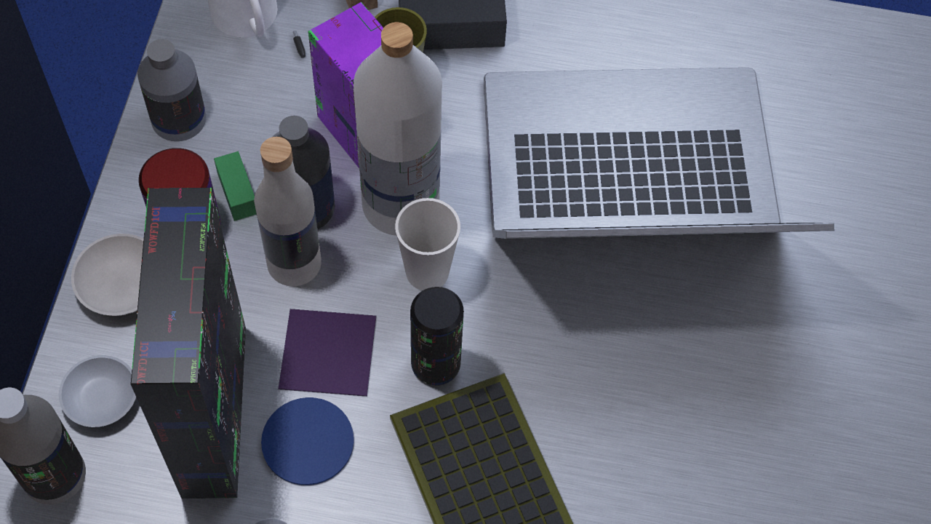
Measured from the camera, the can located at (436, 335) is 4.7ft away.
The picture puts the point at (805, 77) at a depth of 5.7ft.
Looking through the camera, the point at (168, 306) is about 4.1ft away.
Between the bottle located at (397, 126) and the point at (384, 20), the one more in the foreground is the bottle located at (397, 126).
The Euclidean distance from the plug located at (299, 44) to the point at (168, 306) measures 1.9ft.
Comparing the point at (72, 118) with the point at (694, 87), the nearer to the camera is the point at (694, 87).
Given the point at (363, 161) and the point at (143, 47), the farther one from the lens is the point at (143, 47).
